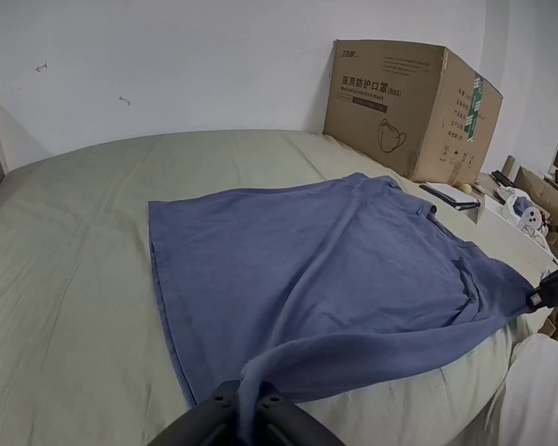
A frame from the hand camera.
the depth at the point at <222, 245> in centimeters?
36.9 centimeters
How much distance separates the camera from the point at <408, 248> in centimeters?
44.0 centimeters
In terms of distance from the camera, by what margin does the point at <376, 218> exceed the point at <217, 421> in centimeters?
45.4 centimeters
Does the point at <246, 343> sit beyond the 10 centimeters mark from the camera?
Yep
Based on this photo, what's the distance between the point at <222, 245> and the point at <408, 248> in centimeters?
32.9 centimeters
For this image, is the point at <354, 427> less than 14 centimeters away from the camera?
Nope
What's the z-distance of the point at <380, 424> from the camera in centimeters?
18.2 centimeters
